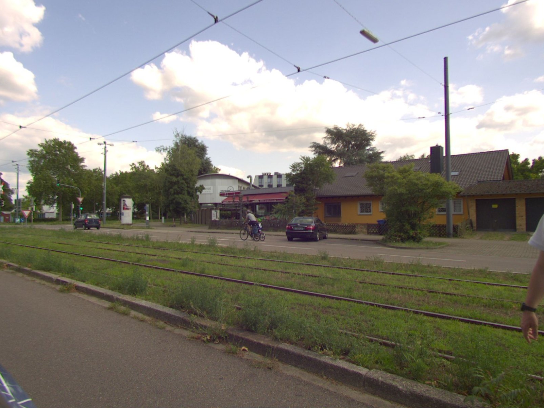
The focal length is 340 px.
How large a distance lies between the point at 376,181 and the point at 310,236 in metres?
4.99

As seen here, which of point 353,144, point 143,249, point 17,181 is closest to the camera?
point 143,249

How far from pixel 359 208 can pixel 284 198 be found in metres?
7.51

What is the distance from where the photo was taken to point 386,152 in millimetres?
64584

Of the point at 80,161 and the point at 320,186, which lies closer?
the point at 320,186

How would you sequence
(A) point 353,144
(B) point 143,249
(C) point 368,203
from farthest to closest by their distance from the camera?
(A) point 353,144 > (C) point 368,203 > (B) point 143,249

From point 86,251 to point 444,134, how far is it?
20898 mm

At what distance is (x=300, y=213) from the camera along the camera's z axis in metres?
31.7

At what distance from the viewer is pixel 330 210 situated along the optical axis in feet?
116

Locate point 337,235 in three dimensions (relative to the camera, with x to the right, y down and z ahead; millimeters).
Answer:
(5007, 2319, 26081)

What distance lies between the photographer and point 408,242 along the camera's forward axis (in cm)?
1757

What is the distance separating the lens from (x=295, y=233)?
19300 mm

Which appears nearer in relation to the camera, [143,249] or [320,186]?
[143,249]

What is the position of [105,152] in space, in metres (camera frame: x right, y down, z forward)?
(-21.75, -6.58, 43.98)

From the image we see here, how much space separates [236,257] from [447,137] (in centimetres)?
1673

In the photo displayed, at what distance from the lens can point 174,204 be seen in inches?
1693

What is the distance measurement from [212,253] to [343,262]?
5.18 m

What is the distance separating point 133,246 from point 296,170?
20640 millimetres

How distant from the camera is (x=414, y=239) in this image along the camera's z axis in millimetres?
17968

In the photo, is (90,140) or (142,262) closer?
(142,262)

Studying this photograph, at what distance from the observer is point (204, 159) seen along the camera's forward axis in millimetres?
77309

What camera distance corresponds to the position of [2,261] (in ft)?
29.7

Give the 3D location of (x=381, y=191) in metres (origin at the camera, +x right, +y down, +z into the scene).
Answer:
(6.34, -0.70, 19.77)
